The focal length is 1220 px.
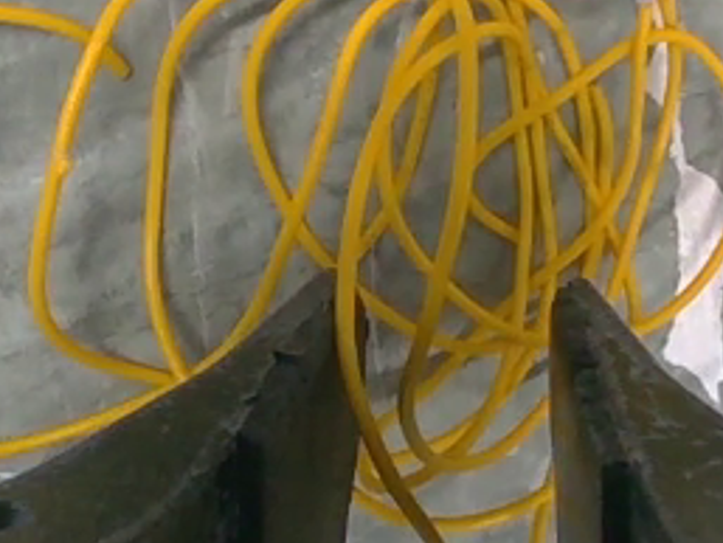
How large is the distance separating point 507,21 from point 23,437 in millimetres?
85

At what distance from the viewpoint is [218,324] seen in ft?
0.563

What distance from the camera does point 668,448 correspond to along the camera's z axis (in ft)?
0.296

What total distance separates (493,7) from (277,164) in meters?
0.036

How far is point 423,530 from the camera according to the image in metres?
0.182

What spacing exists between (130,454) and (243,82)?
7.8 centimetres

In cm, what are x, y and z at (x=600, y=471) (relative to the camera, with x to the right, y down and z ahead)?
(1.7, 1.4, 8.7)

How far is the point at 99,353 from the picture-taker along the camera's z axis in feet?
0.554

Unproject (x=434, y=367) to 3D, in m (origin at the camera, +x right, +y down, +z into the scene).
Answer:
(0.011, 0.014, 0.180)

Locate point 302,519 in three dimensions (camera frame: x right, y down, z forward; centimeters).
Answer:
(-0.5, 2.2, 11.1)

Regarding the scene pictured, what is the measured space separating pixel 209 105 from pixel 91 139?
1.5 centimetres

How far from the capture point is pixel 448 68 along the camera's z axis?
0.542 feet

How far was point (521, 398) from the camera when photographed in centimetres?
18.6

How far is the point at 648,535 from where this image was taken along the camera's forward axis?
73 mm

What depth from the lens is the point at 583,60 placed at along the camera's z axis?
6.70 inches

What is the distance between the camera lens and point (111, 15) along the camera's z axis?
0.465 ft
